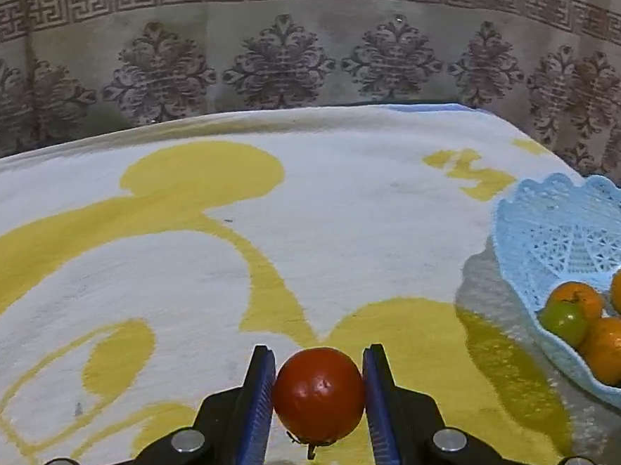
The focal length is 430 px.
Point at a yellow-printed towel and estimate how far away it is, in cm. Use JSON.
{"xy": [55, 303], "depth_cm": 25.1}
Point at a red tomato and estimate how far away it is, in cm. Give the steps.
Position in the image: (316, 394)
Opposite edges: (281, 419), (359, 370)
Size in the image = √((359 − 281)² + (419 − 370)²) = 92 px
Physical size ≈ 2.6 cm
Distance = focal length × physical size ÷ size in the image = 430 × 2.6 ÷ 92 = 12.2 cm
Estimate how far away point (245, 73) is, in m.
0.49
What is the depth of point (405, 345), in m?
0.24
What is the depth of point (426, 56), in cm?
54.9
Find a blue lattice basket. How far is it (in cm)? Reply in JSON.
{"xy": [559, 230], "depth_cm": 29.5}
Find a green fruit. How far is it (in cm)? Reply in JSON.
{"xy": [562, 318], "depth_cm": 20.3}
